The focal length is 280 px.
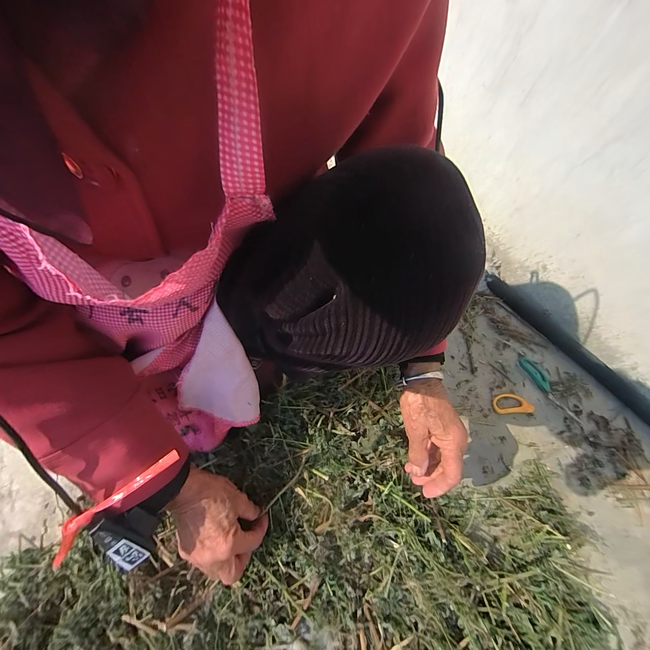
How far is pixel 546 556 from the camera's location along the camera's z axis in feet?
1.394

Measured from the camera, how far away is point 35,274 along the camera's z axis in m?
0.185

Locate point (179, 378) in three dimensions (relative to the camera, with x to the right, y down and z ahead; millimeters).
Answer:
(-173, 63, 333)

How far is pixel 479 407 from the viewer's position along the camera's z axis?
0.561 metres

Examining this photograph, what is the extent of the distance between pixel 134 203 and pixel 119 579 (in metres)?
0.481

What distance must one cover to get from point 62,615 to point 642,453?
0.963 m

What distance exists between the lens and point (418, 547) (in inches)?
14.87

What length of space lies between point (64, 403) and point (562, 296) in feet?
2.803

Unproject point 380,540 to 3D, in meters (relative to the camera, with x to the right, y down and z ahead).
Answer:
(0.079, 0.306, 0.396)

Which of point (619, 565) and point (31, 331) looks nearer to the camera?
point (31, 331)

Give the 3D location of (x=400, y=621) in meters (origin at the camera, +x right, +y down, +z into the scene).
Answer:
(0.106, 0.416, 0.392)

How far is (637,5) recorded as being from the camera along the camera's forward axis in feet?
1.259

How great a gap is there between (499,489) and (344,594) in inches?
12.13

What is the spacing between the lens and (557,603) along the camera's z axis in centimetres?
39.4

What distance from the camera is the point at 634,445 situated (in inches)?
21.06

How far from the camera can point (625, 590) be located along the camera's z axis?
43.9 cm

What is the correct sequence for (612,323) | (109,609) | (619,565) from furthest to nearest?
(612,323) > (619,565) > (109,609)

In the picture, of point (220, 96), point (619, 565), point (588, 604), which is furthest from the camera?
point (619, 565)

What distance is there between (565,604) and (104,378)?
26.12 inches

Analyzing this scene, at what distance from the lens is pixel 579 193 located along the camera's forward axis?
20.15 inches

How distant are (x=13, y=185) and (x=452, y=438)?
37.2 centimetres

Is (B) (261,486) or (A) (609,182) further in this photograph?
(A) (609,182)

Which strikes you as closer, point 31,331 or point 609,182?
point 31,331
